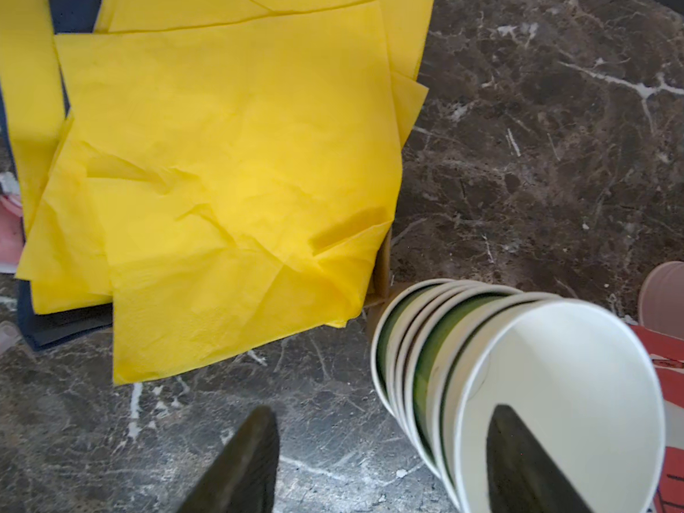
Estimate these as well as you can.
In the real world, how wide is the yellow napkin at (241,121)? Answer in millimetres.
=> Probably around 192 mm.
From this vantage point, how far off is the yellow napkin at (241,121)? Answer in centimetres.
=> Maybe 25.5 cm.
